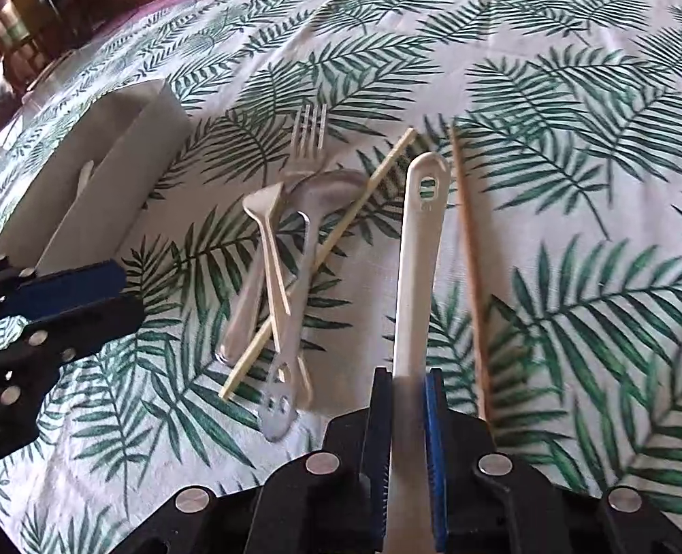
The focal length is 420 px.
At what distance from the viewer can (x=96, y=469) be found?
198mm

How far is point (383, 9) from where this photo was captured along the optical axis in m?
0.383

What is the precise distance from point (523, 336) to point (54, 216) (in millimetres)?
398

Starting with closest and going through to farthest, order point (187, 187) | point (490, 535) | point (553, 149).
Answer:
point (490, 535)
point (553, 149)
point (187, 187)

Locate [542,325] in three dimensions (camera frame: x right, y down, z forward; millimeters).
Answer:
(90, 22, 171)

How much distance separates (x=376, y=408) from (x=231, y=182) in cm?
22.5

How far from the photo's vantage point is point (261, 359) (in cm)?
20.5

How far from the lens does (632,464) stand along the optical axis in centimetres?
12.7

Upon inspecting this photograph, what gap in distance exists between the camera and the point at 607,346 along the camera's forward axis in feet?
0.512

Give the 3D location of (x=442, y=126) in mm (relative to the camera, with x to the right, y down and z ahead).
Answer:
(64, -99, 256)

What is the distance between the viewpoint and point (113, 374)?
22.9 centimetres

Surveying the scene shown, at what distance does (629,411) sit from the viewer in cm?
13.9

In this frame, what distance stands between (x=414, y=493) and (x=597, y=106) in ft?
0.885

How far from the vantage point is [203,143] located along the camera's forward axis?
323 millimetres

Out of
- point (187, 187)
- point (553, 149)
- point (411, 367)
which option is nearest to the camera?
point (411, 367)

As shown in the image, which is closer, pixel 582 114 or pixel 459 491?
pixel 459 491

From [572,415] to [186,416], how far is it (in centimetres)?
18.4

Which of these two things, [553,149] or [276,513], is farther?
[553,149]

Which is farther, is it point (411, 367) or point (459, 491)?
point (411, 367)

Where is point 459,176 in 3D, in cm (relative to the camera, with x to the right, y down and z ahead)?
(6.6, -5.7, 22.6)

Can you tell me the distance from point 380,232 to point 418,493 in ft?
0.484

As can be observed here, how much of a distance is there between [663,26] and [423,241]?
1.319 feet

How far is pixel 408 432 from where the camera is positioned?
11.0cm
